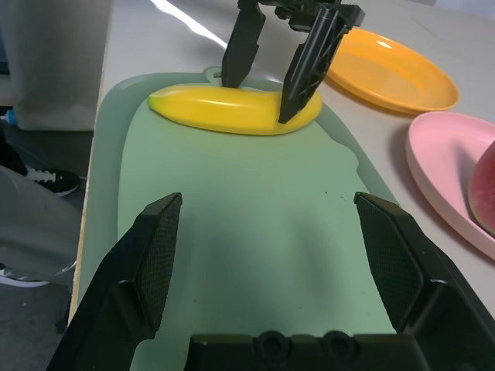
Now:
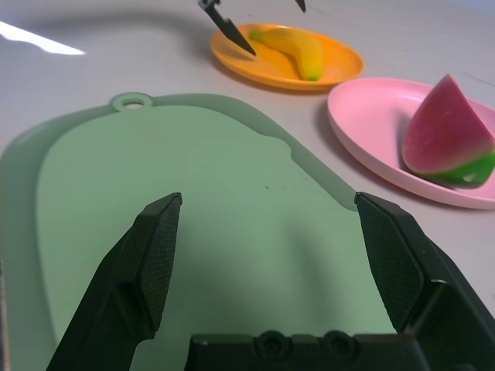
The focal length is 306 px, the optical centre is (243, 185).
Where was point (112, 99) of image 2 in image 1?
[207, 69]
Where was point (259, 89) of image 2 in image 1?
[344, 96]
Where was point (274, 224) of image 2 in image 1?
[321, 227]
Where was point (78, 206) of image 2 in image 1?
[155, 156]
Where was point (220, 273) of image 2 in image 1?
[259, 253]
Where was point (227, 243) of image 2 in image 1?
[273, 229]
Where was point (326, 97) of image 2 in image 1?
[410, 121]
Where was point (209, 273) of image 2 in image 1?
[250, 250]
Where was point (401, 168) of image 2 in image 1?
[467, 215]
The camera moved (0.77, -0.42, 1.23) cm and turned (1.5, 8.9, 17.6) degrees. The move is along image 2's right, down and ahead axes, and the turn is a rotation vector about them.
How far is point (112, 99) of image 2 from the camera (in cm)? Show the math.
Same point in image 1: (207, 69)
Lens distortion: small
Corrected for the turn = (207, 69) rotated by (-1.5, -8.9, -17.6) degrees = (125, 98)
Shift in x = 125 - 112 = 13 px
Pixels from centre = 125 - 243 = -118 px
Depth = (focal length * move right - pixels from centre * move ahead) / shift = (306 * 0.77 - (-118) * 1.23) / 13 = (235.62 - (-145.14)) / 13 = 380.76 / 13 = 29.3 cm
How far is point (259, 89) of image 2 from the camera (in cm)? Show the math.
Same point in image 1: (344, 96)
Lens distortion: small
Corrected for the turn = (344, 96) rotated by (-1.5, -8.9, -17.6) degrees = (265, 89)
Shift in x = 265 - 259 = 6 px, too small to triangulate
Estimated depth ≈ 34.5 cm
